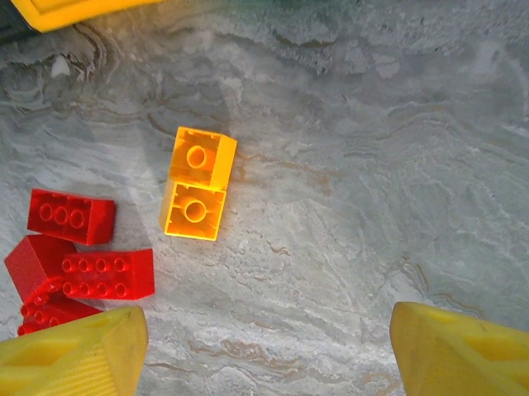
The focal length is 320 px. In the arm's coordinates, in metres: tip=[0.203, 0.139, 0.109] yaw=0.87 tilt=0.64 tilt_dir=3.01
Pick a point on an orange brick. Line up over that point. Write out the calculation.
Orange brick: at (197, 194)
Going straight down, the gripper lands at: (332, 273)
Gap right in the image ≈ -0.075 m
Gap up in the image ≈ 0.048 m
Image right, in the arm's axes = (cos(yaw), sin(yaw)) = (cos(0.87), sin(0.87)) = (0.645, 0.764)
Image up, in the arm's axes = (-sin(yaw), cos(yaw)) = (-0.764, 0.645)
Move = gap right × image right + gap up × image up = -0.075 × (0.645, 0.764) + 0.048 × (-0.764, 0.645) = (-0.085, -0.026) m
Target = tip + move = (0.203, 0.139) + (-0.085, -0.026) = (0.118, 0.113) m
Distance to move = √((-0.085)² + (-0.026)²) = 0.089 m
Lined up before moving (within 0.02 m)? 0.089 ≥ 0.02, so no
